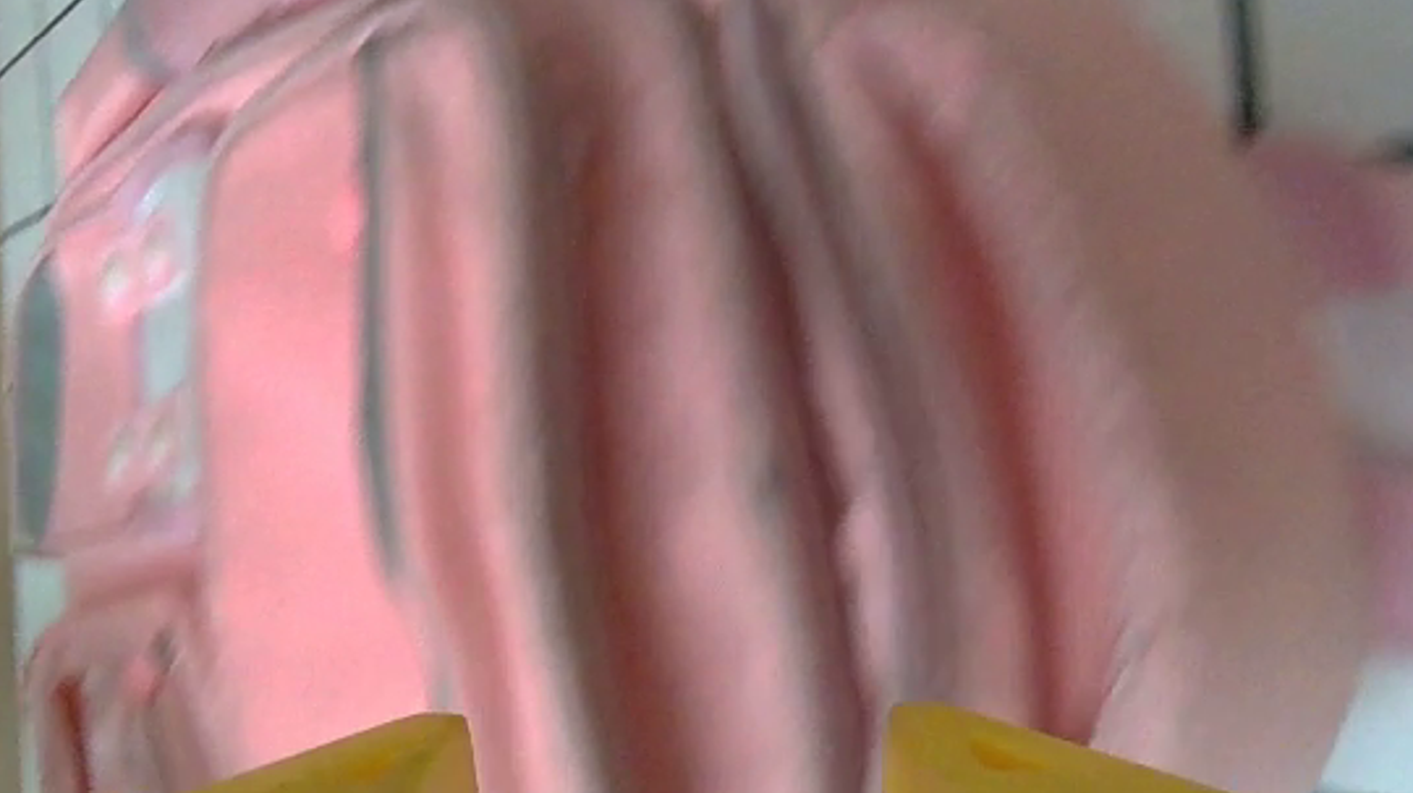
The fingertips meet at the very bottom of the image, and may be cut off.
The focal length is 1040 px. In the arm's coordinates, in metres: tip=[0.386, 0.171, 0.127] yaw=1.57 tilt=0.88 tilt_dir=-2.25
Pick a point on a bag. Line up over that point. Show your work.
Bag: at (642, 307)
Spot straight below the gripper: (1012, 639)
Error right in the picture ≈ -0.057 m
Error up in the picture ≈ 0.051 m
Picture right, in the arm's axes = (cos(yaw), sin(yaw)) = (cos(1.57), sin(1.57)) = (0.001, 1.000)
Picture up, in the arm's axes = (-sin(yaw), cos(yaw)) = (-1.000, 0.001)
Move = error right × picture right + error up × picture up = -0.057 × (0.001, 1.000) + 0.051 × (-1.000, 0.001) = (-0.051, -0.057) m
Target = tip + move = (0.386, 0.171) + (-0.051, -0.057) = (0.335, 0.114) m
Length of the move = √((-0.051)² + (-0.057)²) = 0.076 m
Lined up before moving (within 0.02 m)? 0.076 ≥ 0.02, so no
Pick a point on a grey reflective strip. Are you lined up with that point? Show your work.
Grey reflective strip: at (37, 396)
Spot straight below the gripper: (1012, 639)
Error right in the picture ≈ -0.376 m
Error up in the picture ≈ 0.048 m
Picture right, in the arm's axes = (cos(yaw), sin(yaw)) = (cos(1.57), sin(1.57)) = (0.001, 1.000)
Picture up, in the arm's axes = (-sin(yaw), cos(yaw)) = (-1.000, 0.001)
Move = error right × picture right + error up × picture up = -0.376 × (0.001, 1.000) + 0.048 × (-1.000, 0.001) = (-0.048, -0.376) m
Target = tip + move = (0.386, 0.171) + (-0.048, -0.376) = (0.338, -0.205) m
Length of the move = √((-0.048)² + (-0.376)²) = 0.379 m
Lined up (within 0.02 m)? 0.379 ≥ 0.02, so no
